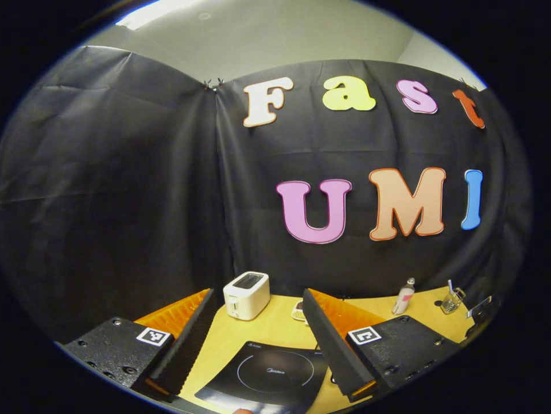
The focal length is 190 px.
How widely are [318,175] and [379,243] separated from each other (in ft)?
1.279

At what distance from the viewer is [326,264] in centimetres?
70.7

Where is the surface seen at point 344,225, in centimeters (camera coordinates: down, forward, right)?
(7.8, 67.5, 26.7)

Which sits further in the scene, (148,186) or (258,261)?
(258,261)

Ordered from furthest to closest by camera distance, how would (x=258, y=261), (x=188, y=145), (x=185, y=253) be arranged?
(x=258, y=261), (x=188, y=145), (x=185, y=253)

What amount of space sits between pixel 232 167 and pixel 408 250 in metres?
0.891

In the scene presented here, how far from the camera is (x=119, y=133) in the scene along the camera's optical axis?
1.179 feet

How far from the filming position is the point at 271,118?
77.2 centimetres

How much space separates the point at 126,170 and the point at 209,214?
42.5cm

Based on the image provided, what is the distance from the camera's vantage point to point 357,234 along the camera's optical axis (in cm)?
65.6

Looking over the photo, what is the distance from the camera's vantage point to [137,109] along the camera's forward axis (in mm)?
408

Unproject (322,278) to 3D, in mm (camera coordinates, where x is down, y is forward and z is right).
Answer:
(342, 717, 206)

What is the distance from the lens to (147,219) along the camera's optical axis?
1.505ft

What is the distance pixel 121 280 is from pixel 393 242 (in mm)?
923

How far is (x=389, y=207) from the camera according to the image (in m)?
0.591

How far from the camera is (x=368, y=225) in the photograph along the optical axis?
637 mm

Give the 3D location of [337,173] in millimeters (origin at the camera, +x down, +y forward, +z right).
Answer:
(-148, 676, 244)

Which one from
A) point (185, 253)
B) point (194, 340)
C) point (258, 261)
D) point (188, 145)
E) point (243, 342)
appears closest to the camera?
point (194, 340)

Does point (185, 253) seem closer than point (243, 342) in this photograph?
No

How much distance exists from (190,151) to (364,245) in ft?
2.728

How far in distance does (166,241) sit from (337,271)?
662mm

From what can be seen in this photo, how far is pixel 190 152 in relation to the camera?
0.682 m

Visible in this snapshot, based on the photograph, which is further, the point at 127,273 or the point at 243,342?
the point at 243,342
